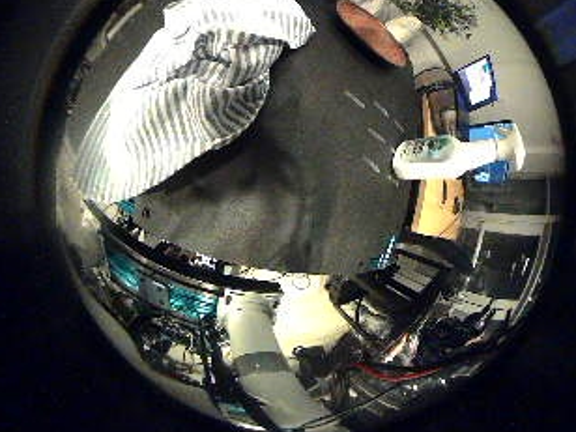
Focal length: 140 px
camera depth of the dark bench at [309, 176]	0.195 metres
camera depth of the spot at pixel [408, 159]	0.199 metres
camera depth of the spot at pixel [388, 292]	0.683 metres
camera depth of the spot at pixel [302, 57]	0.138 metres
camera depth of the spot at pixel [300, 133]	0.175 metres
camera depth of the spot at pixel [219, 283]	0.288 metres
